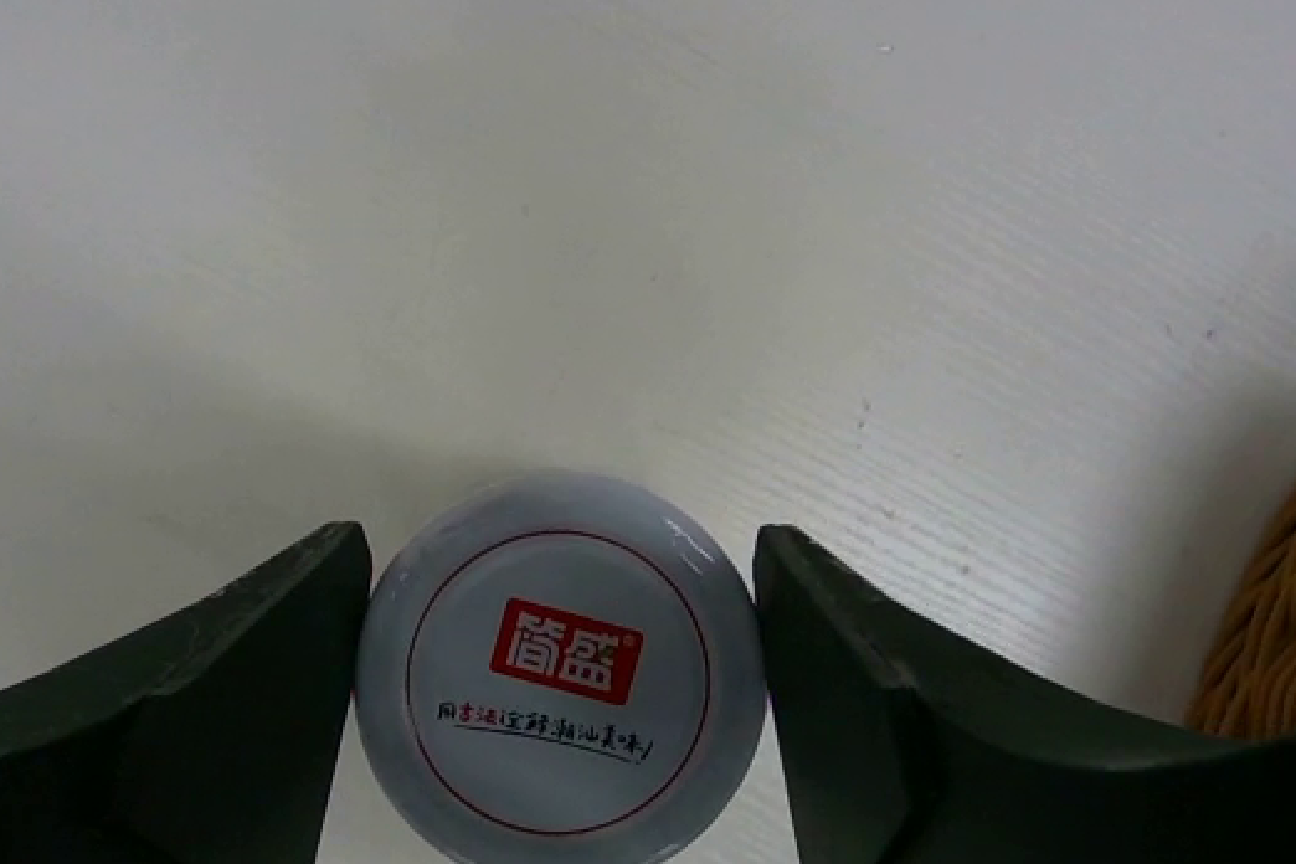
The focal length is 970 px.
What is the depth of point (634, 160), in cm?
25.2
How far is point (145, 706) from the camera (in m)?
0.08
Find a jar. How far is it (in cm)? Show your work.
Location: (559, 676)
Opposite edges: (379, 773), (745, 590)
Size in pixels = sqrt((745 - 379)**2 + (773 - 590)**2) = 409 px
True size ~ 6.0 cm
Distance = focal length * true size / size in pixels = 970 * 6.0 / 409 = 14.2 cm
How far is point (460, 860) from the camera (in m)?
0.14
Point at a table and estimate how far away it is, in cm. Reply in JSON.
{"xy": [559, 130], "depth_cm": 25.2}
